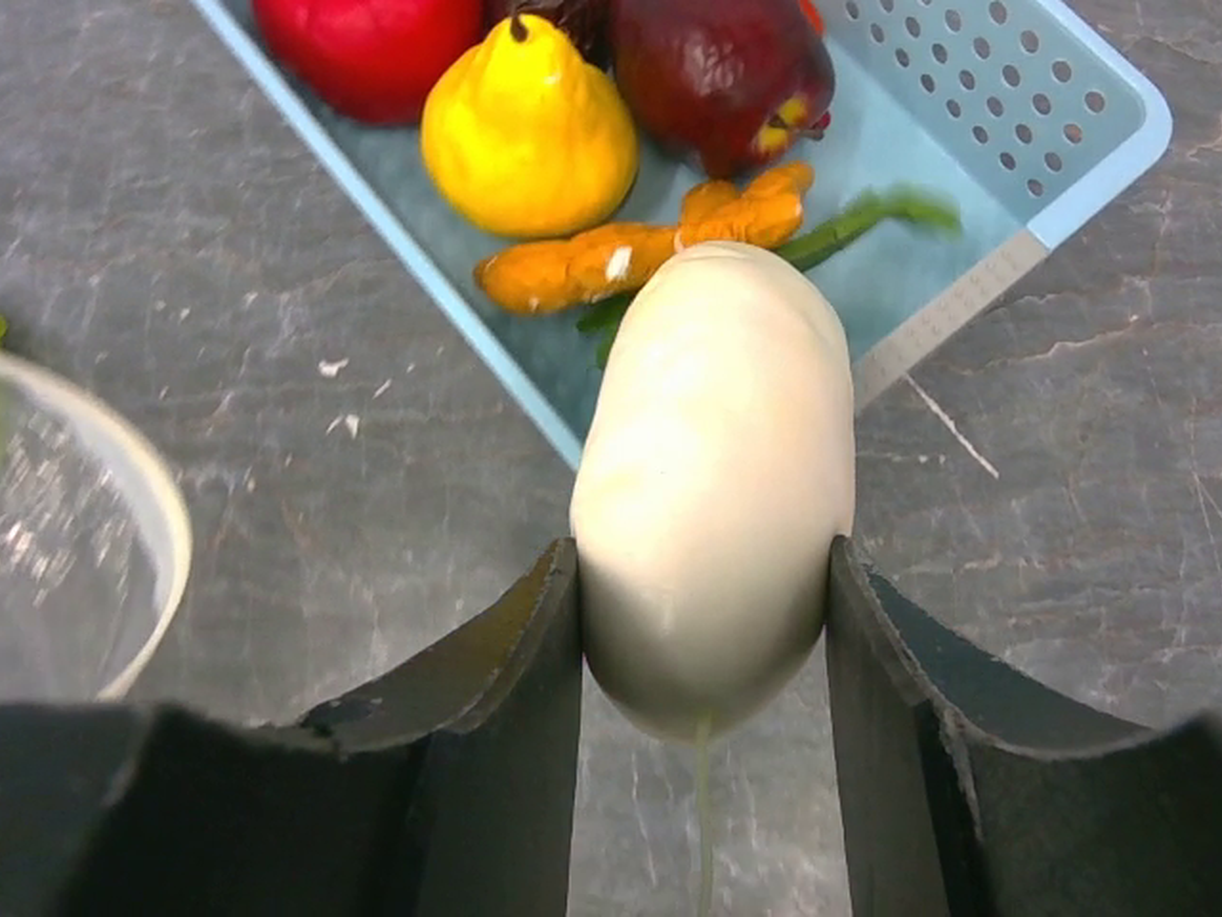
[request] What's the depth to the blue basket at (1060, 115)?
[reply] 0.274 meters
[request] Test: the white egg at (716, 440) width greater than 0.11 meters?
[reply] no
